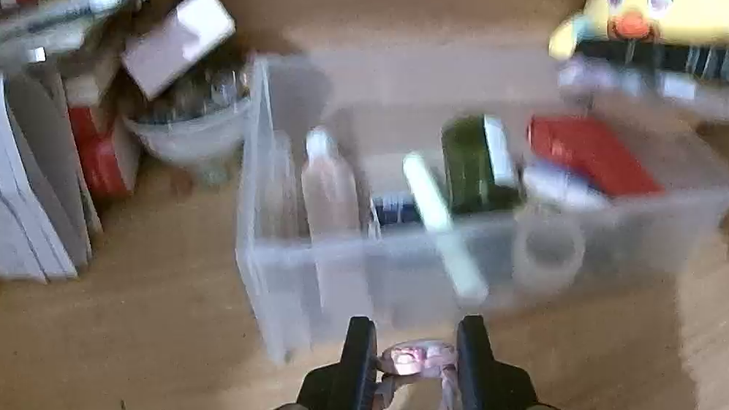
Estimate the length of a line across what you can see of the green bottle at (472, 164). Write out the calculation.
Physical size: about 3.8 cm
Opposite edges: (445, 168), (511, 159)
Size in the image = sqrt((511 - 445)^2 + (168 - 159)^2) = 67 px
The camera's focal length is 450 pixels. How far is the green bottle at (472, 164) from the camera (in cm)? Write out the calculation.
Depth = focal length * physical size / size in the image = 450 * 3.8 / 67 = 25.5 cm
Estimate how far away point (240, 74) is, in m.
0.275
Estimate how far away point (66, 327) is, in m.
0.189
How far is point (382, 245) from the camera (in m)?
0.157
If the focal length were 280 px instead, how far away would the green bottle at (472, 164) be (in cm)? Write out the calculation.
Depth = focal length * physical size / size in the image = 280 * 3.8 / 67 = 15.9 cm
